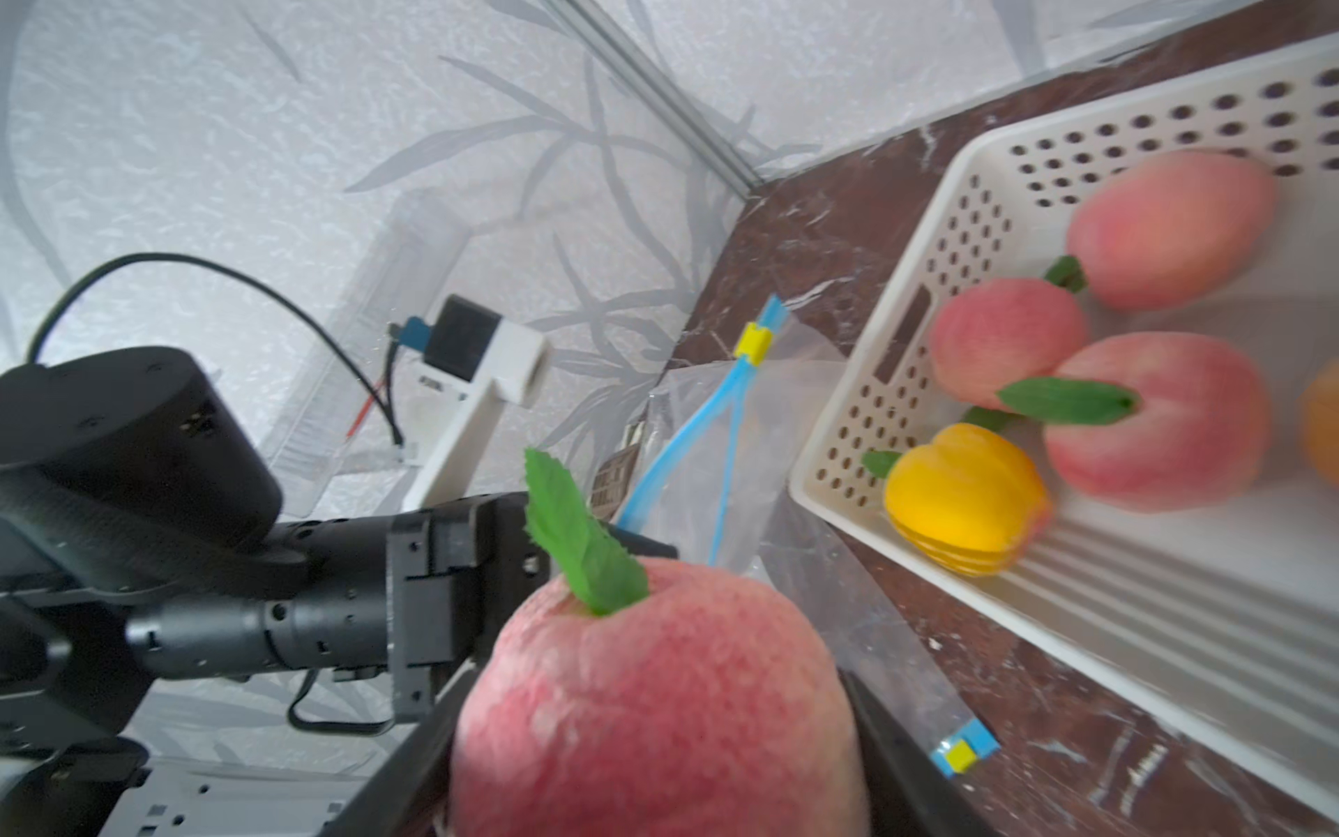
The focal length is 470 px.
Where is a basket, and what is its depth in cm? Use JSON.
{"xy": [1183, 605], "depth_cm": 21.3}
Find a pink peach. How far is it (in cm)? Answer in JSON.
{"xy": [1174, 457], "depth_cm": 19.0}
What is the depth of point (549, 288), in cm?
67.3
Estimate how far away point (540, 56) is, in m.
0.61
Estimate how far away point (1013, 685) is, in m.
0.25
